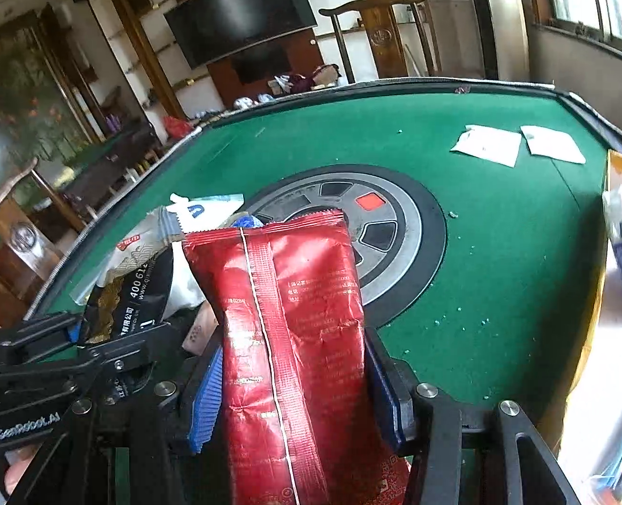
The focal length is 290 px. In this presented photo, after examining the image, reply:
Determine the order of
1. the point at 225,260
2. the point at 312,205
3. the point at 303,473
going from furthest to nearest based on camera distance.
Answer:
the point at 312,205
the point at 225,260
the point at 303,473

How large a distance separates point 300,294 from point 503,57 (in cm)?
209.1

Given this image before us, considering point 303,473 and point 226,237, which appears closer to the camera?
point 303,473

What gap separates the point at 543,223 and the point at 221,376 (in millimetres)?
262

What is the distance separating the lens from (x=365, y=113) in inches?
17.88

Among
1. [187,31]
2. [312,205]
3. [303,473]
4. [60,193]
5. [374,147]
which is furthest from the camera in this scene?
[187,31]

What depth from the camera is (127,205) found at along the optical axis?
0.484 metres

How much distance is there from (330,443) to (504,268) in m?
0.171

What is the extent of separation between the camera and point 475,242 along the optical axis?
20.5 cm

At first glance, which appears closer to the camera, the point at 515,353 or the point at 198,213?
the point at 515,353

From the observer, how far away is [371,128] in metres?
0.400

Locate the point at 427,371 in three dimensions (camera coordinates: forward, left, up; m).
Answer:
(0.151, -0.068, -0.068)

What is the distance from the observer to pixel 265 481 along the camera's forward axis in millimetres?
77

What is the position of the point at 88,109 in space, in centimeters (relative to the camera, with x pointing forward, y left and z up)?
(252.8, 267.6, 181.2)

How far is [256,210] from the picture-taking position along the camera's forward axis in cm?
31.7

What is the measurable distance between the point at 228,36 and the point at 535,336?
9.043ft

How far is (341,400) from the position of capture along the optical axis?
94mm

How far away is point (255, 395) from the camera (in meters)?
0.092

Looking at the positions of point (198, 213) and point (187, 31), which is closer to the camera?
point (198, 213)

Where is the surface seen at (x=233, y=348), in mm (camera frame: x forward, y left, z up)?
(98, 27, -34)

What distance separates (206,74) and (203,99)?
0.997 feet

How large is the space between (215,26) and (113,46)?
53.53 inches

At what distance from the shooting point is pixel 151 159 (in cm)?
237.4
